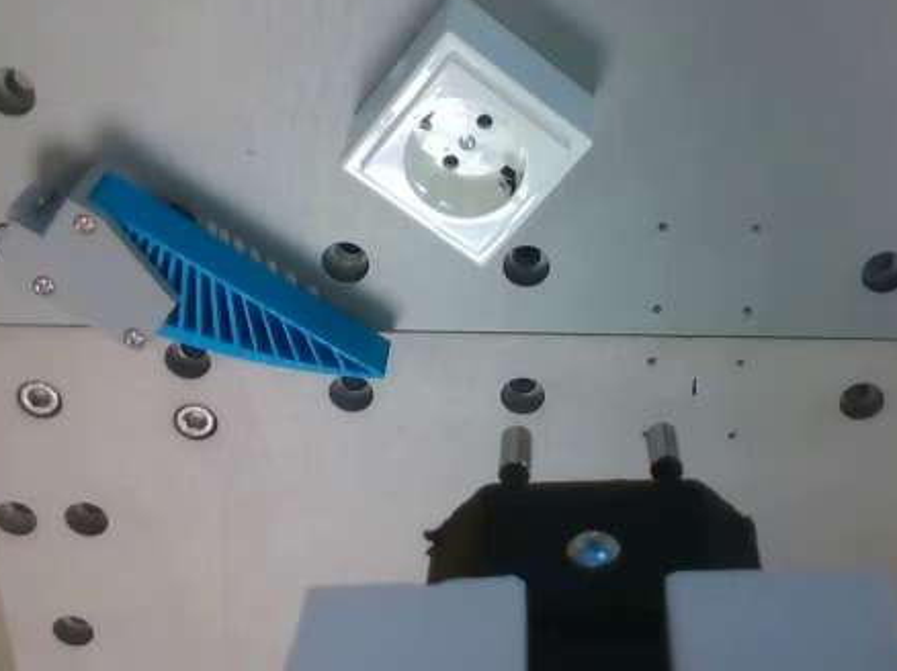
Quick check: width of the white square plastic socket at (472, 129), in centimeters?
The true width of the white square plastic socket at (472, 129) is 6.5 cm.
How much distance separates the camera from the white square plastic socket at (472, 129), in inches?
The range from the camera to the white square plastic socket at (472, 129) is 16.5 in.
